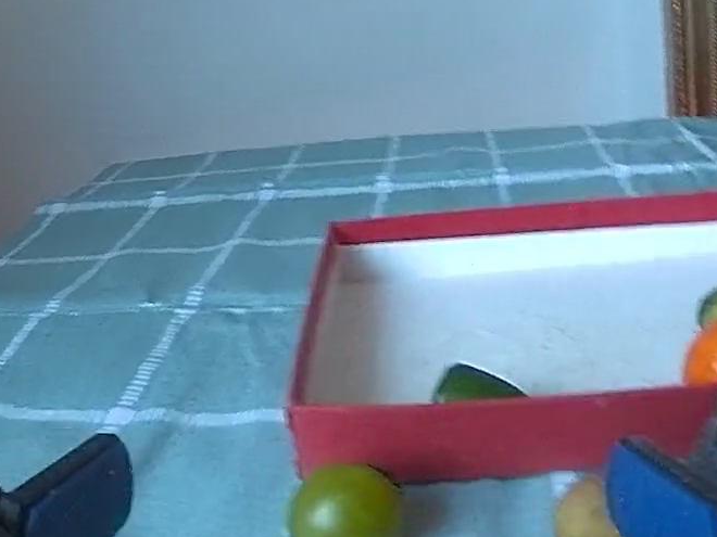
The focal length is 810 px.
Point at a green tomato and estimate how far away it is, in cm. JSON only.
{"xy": [346, 516], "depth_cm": 22.3}
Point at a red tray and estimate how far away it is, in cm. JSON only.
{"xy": [675, 417], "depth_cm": 24.9}
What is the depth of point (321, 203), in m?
0.595
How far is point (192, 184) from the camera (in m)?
0.677
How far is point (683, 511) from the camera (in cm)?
11.3
